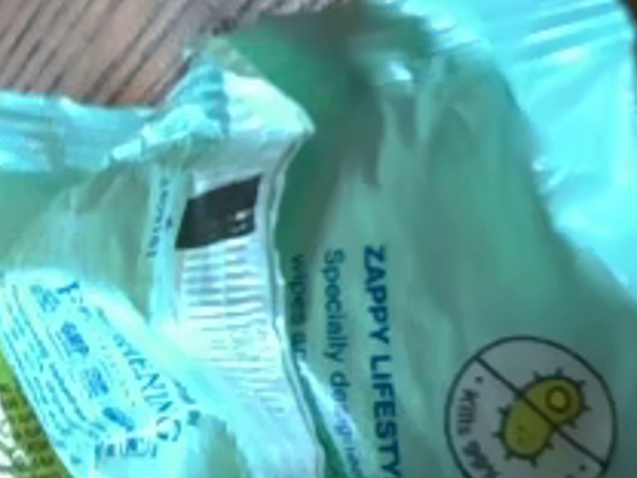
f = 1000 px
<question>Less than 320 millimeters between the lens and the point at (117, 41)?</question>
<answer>yes</answer>
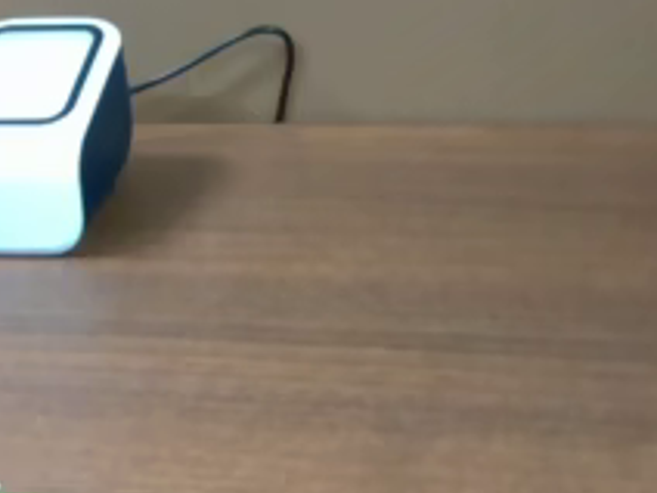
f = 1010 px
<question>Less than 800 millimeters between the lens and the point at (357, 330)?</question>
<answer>yes</answer>
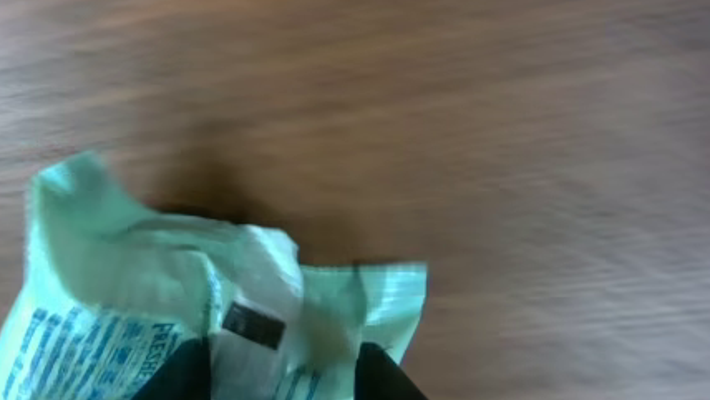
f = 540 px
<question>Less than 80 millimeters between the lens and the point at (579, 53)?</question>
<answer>no</answer>
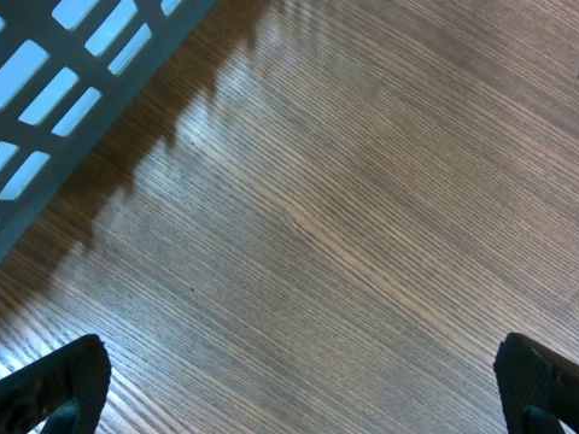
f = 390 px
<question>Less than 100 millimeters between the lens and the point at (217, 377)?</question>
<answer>no</answer>
